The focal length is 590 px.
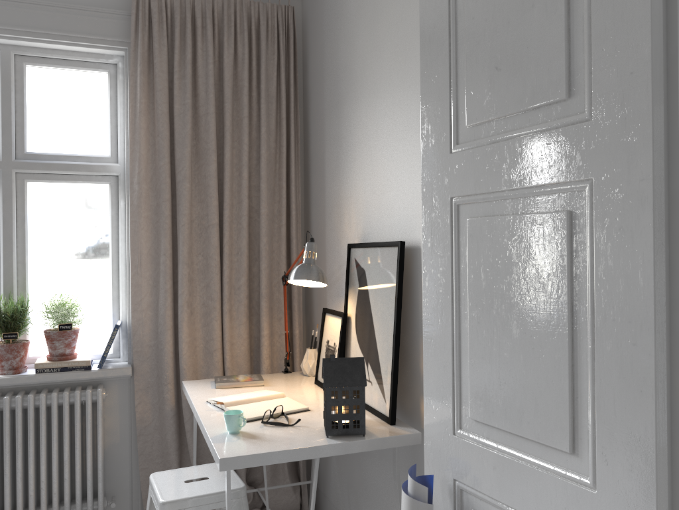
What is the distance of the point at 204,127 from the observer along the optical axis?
289cm

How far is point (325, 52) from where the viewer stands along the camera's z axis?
2835 millimetres

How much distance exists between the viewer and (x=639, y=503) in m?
1.06

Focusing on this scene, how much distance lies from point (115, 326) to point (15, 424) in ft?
2.04

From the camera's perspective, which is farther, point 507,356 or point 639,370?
point 507,356

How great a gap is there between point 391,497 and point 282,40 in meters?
2.23

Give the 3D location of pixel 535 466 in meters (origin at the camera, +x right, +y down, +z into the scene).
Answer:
(0.42, 0.46, 1.27)

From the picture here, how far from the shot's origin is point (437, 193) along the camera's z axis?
1547mm

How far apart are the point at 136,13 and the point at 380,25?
1294 mm

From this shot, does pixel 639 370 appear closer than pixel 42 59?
Yes

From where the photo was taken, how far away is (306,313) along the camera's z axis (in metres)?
3.18

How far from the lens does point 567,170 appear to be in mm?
1188

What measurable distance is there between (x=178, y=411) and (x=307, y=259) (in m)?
1.06

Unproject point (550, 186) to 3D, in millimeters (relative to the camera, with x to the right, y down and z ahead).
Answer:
(440, -139, 1230)

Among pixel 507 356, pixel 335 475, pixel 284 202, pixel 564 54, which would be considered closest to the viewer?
pixel 564 54

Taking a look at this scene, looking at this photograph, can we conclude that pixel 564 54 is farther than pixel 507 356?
No

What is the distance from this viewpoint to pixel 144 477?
282 centimetres

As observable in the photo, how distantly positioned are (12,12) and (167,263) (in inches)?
52.4

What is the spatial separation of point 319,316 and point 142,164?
44.3 inches

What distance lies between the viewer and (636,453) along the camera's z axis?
1.06 metres

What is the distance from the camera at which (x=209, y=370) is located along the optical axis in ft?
9.40

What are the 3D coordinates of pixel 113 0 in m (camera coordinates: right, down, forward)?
(-1.10, -1.22, 2.86)

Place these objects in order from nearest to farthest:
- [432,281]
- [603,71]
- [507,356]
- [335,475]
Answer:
[603,71] < [507,356] < [432,281] < [335,475]
